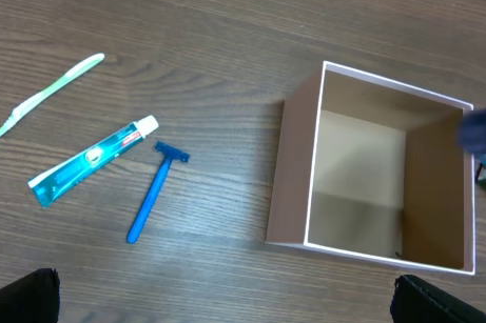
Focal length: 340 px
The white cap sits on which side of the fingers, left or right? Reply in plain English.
It's left for the white cap.
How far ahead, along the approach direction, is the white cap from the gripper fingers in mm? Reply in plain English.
287 mm.
